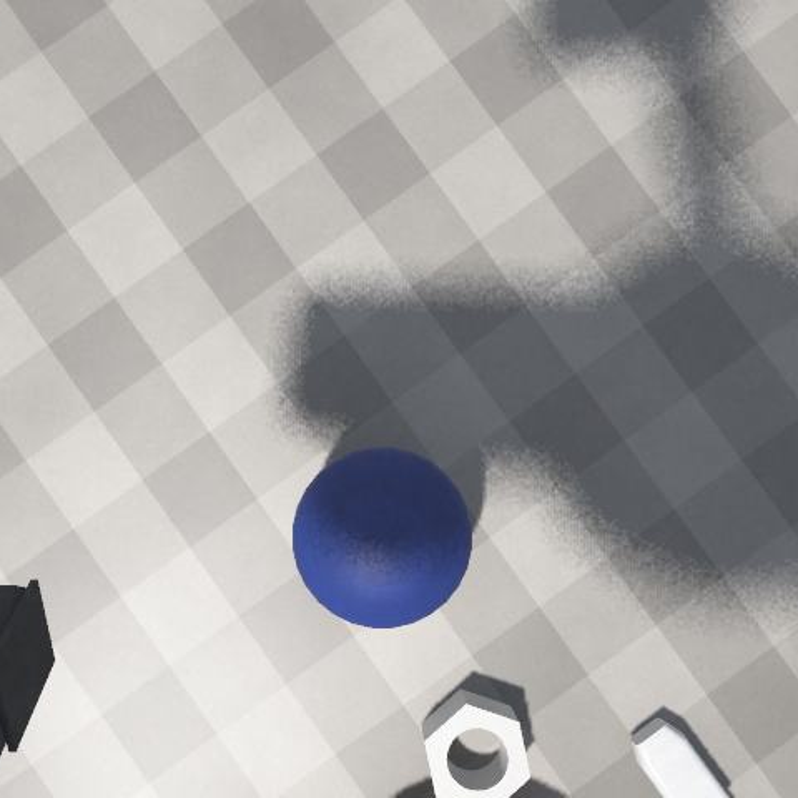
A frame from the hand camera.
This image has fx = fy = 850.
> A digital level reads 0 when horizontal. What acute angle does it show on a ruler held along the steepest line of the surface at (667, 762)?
roughly 2°
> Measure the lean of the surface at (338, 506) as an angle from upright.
roughly 51°
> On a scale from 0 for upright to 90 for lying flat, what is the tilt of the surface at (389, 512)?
roughly 68°
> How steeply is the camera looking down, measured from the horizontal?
roughly 87°
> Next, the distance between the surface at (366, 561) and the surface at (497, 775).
roughly 8.0 cm
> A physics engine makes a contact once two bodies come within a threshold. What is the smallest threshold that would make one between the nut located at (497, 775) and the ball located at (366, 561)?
roughly 2.9 cm
